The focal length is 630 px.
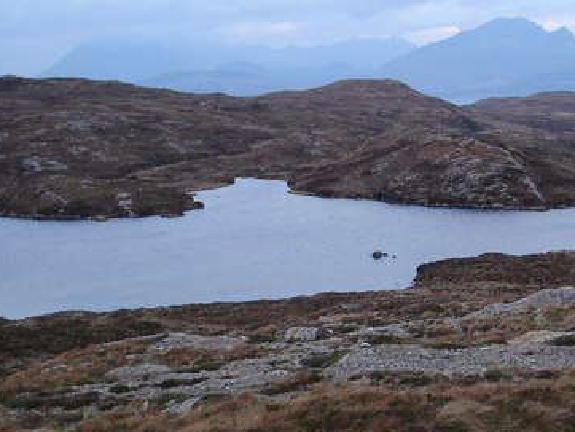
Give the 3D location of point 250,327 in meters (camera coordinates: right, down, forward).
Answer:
(-3.07, 9.73, 55.01)

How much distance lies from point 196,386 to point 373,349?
9.33 meters

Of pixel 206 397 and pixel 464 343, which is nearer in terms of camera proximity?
pixel 206 397

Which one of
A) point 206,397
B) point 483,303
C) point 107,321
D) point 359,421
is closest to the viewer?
point 359,421

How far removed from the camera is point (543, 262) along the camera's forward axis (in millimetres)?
74245

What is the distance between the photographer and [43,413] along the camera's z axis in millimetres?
29340

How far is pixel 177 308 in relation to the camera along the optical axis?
67.0 m

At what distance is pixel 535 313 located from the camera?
40187mm

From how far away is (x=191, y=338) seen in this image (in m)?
44.7

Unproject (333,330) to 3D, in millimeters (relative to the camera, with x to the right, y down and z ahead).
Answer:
(3227, 7927, 43038)

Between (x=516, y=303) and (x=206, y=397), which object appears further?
(x=516, y=303)

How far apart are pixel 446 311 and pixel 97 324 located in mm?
32006

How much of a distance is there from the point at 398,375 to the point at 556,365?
22.8 ft

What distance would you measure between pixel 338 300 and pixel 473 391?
3955 cm

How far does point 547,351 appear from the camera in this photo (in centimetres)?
2917

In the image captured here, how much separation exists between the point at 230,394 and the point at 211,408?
2.92 meters

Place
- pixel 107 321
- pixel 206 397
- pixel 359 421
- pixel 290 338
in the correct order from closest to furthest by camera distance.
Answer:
pixel 359 421
pixel 206 397
pixel 290 338
pixel 107 321

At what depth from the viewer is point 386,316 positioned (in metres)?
49.4

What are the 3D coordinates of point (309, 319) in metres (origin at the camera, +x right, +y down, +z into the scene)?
(1.99, 8.95, 53.97)

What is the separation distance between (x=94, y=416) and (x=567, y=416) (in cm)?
1897

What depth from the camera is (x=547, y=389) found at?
72.9ft

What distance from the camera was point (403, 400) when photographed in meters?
23.1

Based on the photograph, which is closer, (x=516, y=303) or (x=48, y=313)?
(x=516, y=303)
